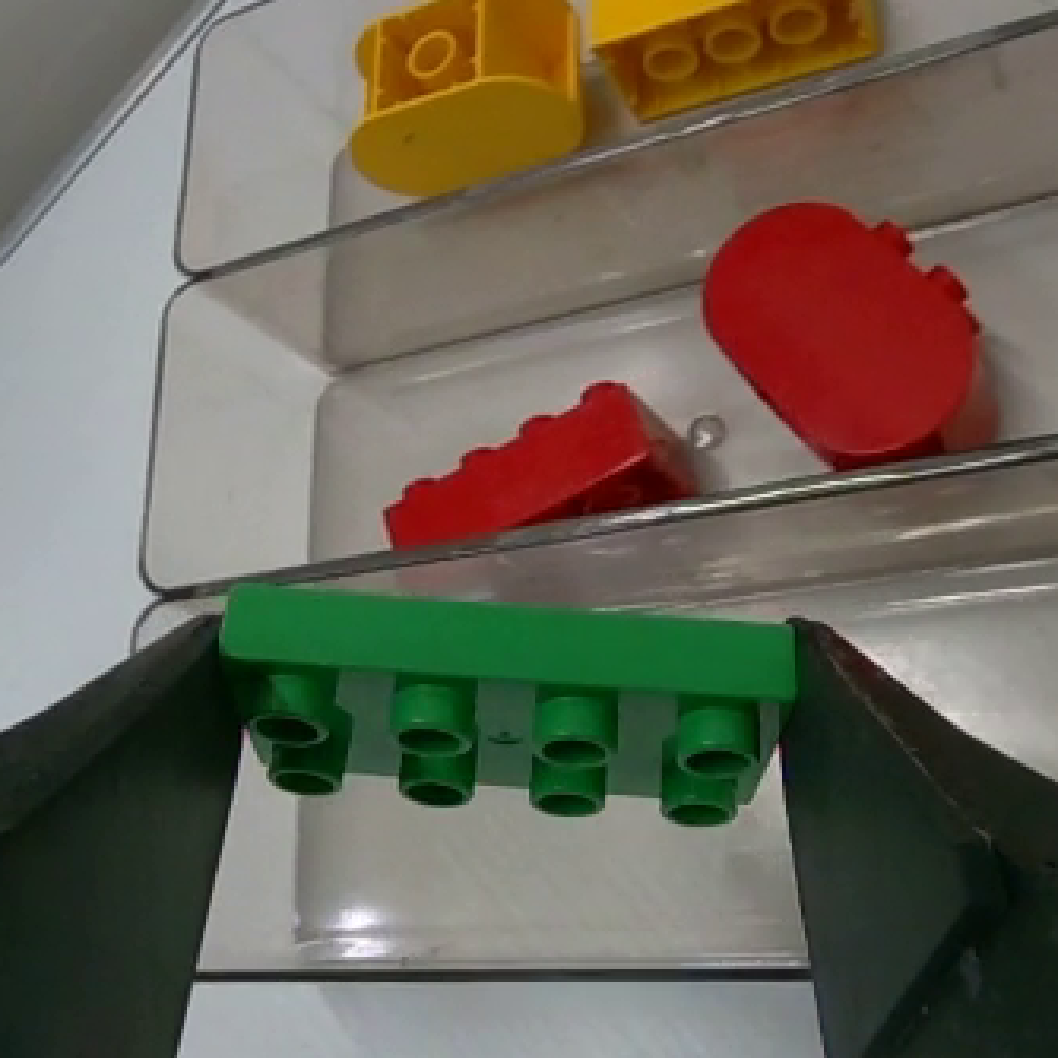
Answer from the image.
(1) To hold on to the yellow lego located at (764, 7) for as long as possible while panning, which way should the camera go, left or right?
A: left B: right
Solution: B
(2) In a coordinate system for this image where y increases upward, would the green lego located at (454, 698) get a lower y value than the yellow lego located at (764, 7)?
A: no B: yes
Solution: B
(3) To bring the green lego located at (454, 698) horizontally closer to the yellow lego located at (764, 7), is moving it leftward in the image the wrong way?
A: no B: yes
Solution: B
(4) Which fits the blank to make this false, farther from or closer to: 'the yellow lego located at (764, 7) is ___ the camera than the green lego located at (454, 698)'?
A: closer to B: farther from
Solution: A
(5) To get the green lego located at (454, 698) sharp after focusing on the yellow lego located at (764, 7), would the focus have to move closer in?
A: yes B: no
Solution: A
